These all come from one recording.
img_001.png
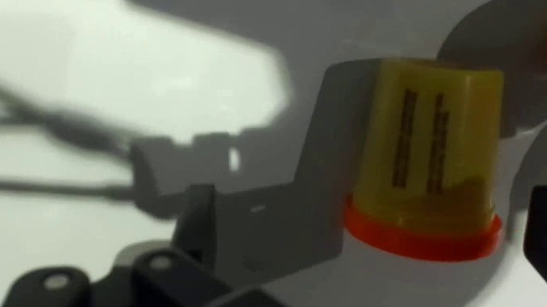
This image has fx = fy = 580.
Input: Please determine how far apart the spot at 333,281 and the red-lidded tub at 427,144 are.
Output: Straight line: 86 millimeters.
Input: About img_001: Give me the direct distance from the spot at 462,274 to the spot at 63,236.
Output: 157 millimeters
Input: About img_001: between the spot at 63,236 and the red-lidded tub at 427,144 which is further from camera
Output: I think the spot at 63,236.
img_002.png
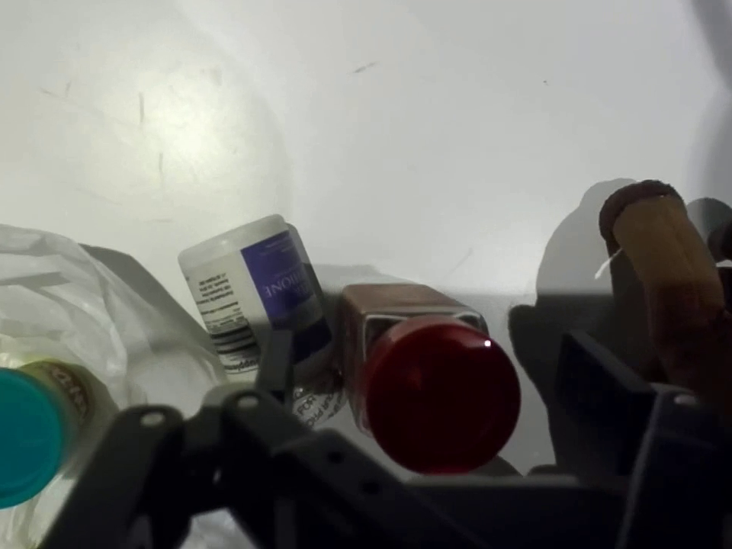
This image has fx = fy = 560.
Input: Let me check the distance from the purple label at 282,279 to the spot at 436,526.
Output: That's roughly 146 millimeters.
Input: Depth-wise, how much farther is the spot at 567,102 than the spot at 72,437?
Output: About 56 millimeters.
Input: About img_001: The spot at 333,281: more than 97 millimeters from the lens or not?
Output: Yes
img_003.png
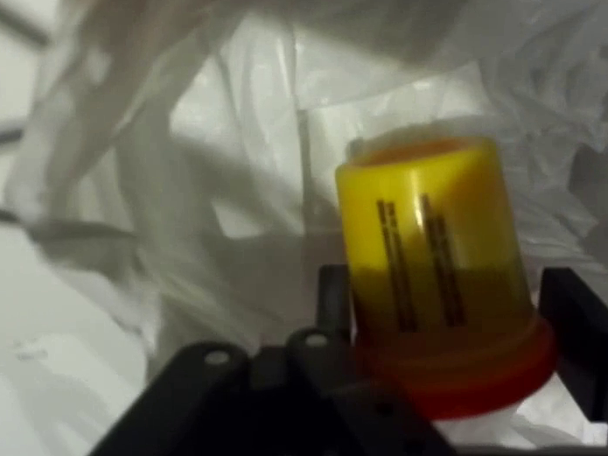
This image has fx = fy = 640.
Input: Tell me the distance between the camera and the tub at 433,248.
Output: The tub at 433,248 sits about 140 millimeters away.
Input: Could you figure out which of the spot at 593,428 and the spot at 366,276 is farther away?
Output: The spot at 593,428.
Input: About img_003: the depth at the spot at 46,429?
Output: It's about 235 millimeters away.
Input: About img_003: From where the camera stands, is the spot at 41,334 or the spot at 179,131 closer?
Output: That's the spot at 179,131.
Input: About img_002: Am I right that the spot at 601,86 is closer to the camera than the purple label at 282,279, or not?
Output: No
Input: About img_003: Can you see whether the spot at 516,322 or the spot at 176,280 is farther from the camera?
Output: The spot at 176,280 is more distant.
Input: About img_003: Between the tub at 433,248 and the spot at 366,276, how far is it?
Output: Close to 17 millimeters.
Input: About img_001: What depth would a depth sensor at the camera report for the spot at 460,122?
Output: 166 millimeters.
